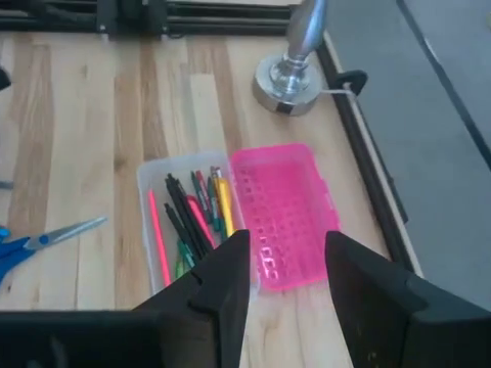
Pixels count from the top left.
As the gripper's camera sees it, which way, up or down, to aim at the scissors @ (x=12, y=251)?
Down
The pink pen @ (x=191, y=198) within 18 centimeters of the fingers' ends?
No
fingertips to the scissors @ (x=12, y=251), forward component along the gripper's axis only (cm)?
26.3 centimeters
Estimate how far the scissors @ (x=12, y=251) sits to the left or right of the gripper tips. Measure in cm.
32.0 centimeters to the left
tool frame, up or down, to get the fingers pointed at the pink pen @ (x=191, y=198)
Down
